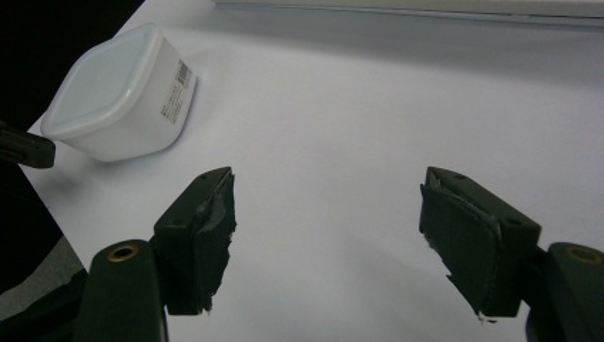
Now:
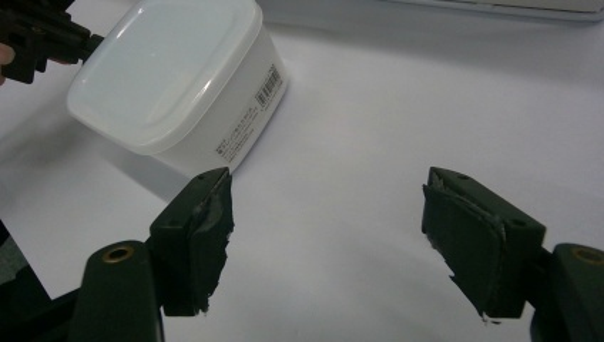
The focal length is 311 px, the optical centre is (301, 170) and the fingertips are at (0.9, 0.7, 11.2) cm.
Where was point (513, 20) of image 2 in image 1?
[552, 29]
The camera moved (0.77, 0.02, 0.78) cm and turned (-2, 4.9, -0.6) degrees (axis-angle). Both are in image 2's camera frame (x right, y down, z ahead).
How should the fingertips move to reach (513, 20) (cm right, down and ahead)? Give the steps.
Match in image 1: (552, 29)
Lens distortion: small
Corrected for the turn = (552, 29) rotated by (2, -4.9, 0.6) degrees = (516, 27)
Parallax in y = 27 - 20 = 7 px, too small to triangulate
Depth ≈ 18.6 cm
Right of the camera ≈ 12.8 cm
Down from the camera ≈ -9.1 cm
From the fingertips = (right, down, depth) - fingertips = (12.8, -9.1, 18.6) - (0.9, 0.7, 11.2) = (11.9, -9.8, 7.4) cm
Would closing now pinch that exact spot? no
